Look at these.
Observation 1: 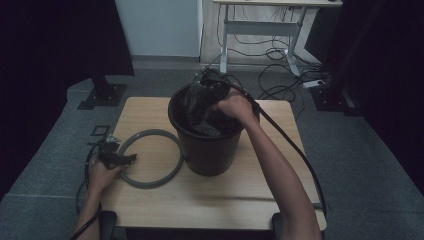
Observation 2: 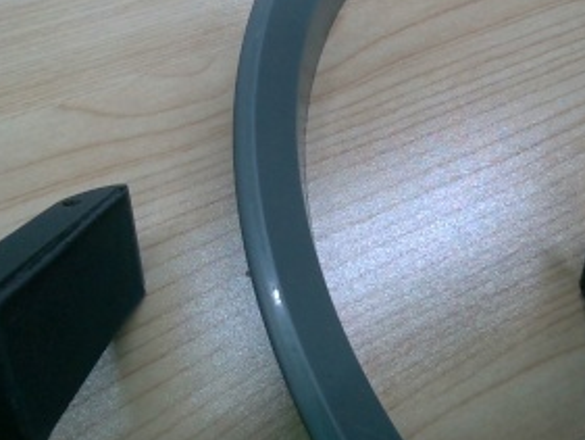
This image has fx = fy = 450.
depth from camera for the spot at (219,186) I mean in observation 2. around 10.7 centimetres
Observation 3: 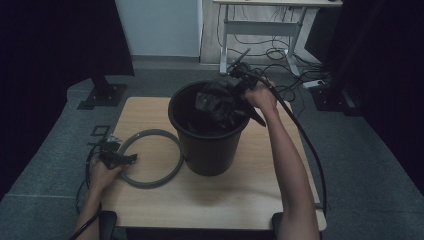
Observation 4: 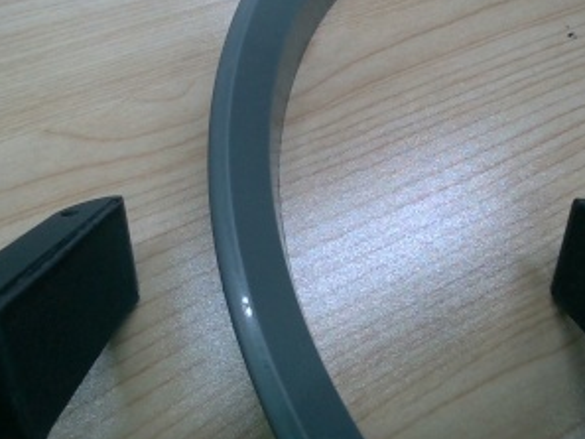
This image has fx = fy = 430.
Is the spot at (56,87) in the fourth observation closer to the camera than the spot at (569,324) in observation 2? nope
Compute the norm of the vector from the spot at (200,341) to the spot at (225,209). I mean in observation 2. around 2.9 centimetres
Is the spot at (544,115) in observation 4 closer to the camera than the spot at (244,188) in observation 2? nope
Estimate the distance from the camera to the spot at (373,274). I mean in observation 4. around 9.7 centimetres
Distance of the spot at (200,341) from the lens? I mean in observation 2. around 9.4 centimetres
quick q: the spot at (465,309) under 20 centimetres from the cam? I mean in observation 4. yep
